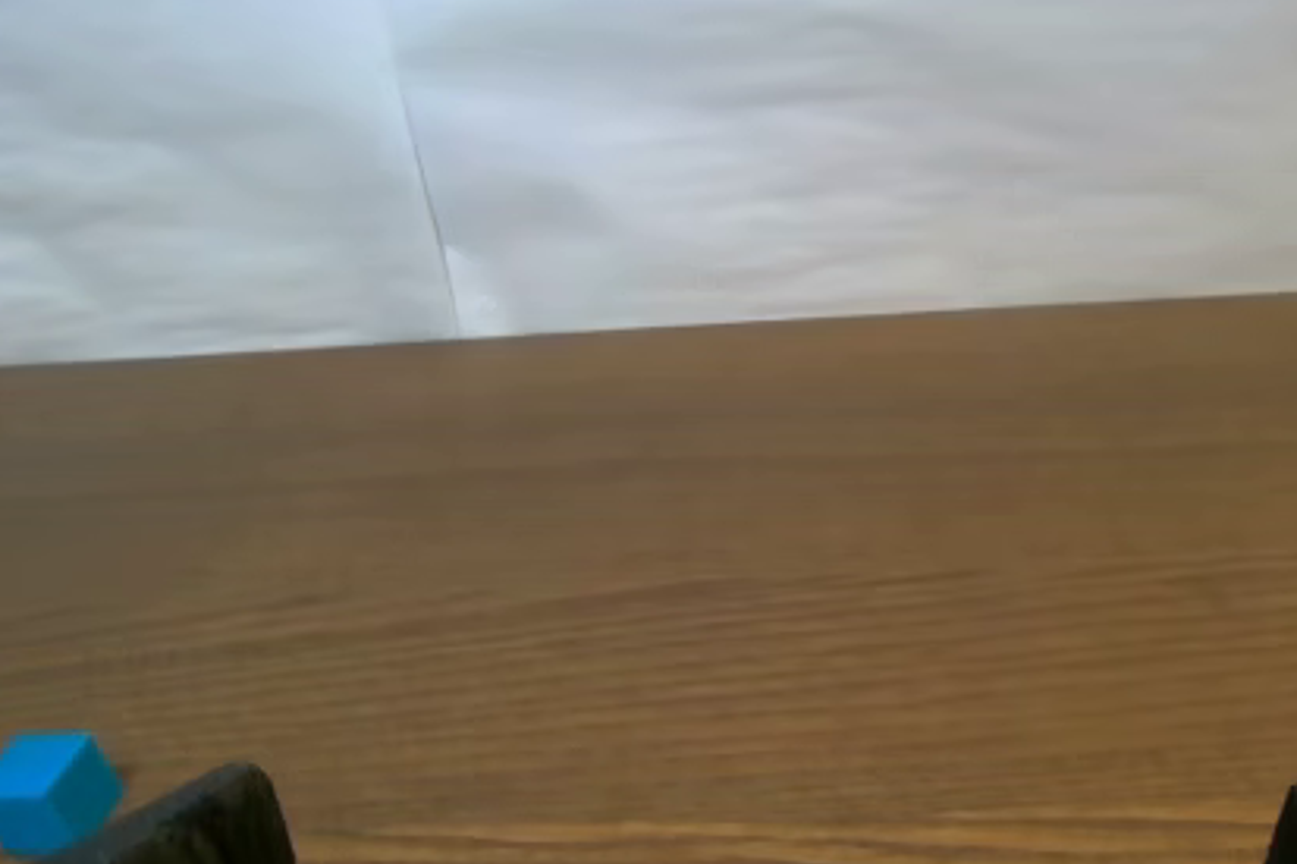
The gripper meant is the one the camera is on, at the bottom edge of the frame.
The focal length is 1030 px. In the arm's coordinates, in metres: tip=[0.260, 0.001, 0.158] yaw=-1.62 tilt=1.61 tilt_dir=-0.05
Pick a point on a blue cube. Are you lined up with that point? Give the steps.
Blue cube: at (42, 790)
Where the gripper would land if lowered straight down: below the image
Offset right in the image: about -0.244 m
Offset up in the image: about 0.134 m
Image right, in the arm's axes = (cos(yaw), sin(yaw)) = (cos(-1.62), sin(-1.62)) = (-0.049, -0.999)
Image up, in the arm's axes = (-sin(yaw), cos(yaw)) = (0.999, -0.049)
Move = offset right * image right + offset up * image up = -0.244 * (-0.049, -0.999) + 0.134 * (0.999, -0.049) = (0.146, 0.237) m
Target = tip + move = (0.260, 0.001) + (0.146, 0.237) = (0.406, 0.238) m
Distance to move = sqrt(0.146^2 + 0.237^2) = 0.278 m
Lined up (within 0.02 m)? 0.278 >= 0.02, so no
